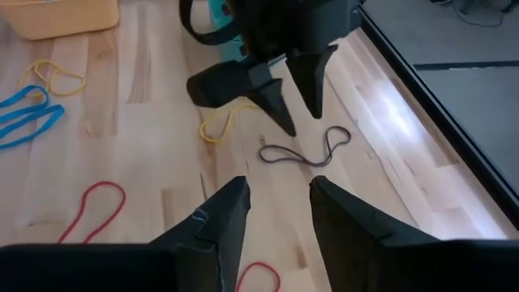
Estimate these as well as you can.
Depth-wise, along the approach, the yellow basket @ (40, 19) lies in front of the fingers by 30.0 cm.
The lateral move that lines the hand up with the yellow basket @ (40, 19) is 30.9 cm to the left.
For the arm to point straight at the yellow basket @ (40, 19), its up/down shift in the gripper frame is 9.2 cm up.
